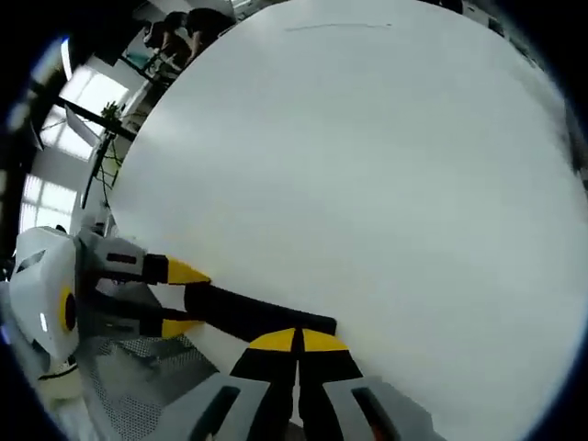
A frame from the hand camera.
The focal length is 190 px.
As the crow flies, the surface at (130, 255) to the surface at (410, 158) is 23 centimeters.
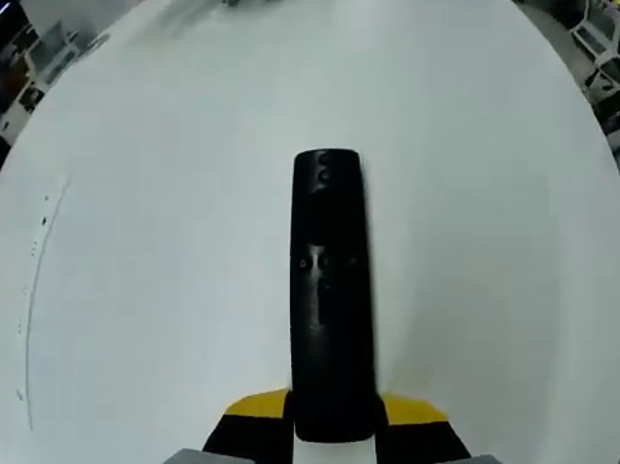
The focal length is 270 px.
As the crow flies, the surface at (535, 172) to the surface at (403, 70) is 14 centimeters.
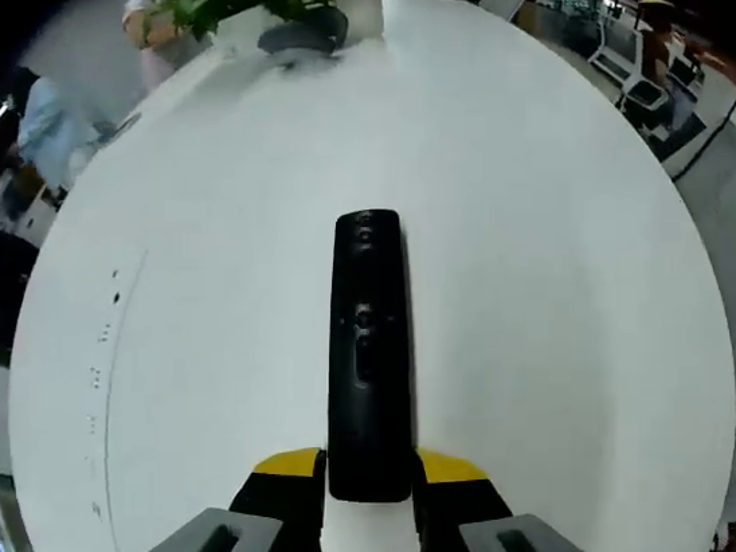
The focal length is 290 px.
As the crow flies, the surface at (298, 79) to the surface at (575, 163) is 33 centimeters.
